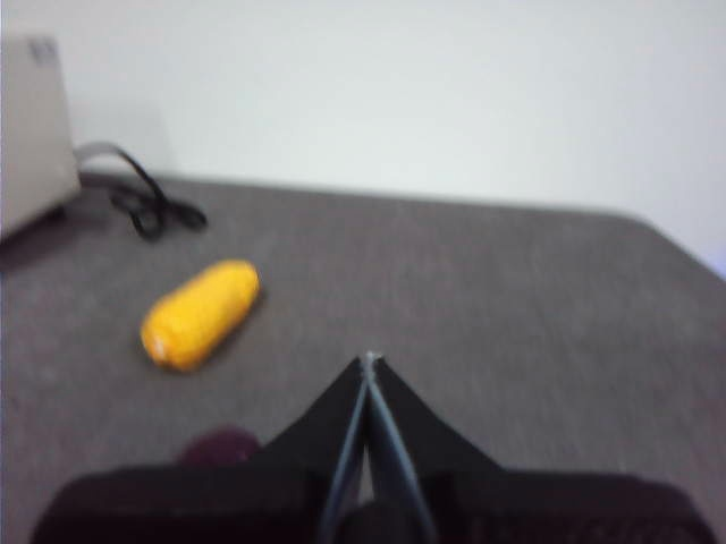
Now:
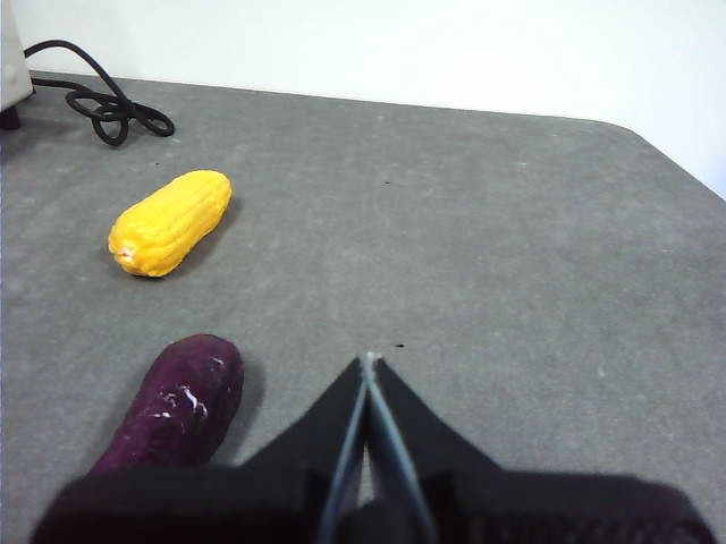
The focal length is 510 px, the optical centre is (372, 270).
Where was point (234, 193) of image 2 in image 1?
[260, 284]
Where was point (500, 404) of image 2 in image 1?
hidden
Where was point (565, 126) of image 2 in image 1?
[578, 216]
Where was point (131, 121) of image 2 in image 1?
[167, 218]
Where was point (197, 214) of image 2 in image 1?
[226, 306]
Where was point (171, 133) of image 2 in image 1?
[204, 226]
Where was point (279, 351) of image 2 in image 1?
hidden
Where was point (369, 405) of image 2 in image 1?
on the gripper
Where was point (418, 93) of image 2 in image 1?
[435, 186]
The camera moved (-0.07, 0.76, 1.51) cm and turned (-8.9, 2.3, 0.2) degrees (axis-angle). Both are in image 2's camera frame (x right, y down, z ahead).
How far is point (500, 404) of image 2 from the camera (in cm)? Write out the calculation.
In image 1: hidden, so can't triangulate
Depth by eye: about 28.4 cm
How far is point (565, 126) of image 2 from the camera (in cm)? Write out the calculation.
In image 1: (578, 216)
Lens distortion: small
Corrected for the turn = (578, 216) rotated by (8.9, -2.3, -0.2) degrees = (560, 135)
Parallax in y = 135 - 126 = 9 px, too small to triangulate
Depth by eye: about 74.0 cm
